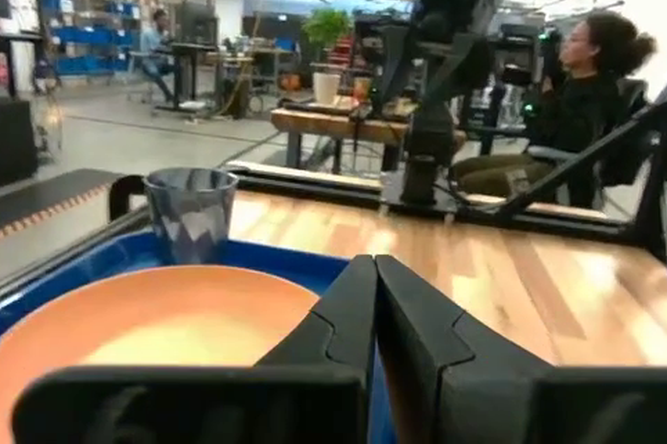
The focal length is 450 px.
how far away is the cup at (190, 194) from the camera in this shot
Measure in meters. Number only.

0.419

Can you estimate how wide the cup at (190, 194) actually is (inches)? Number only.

2.9

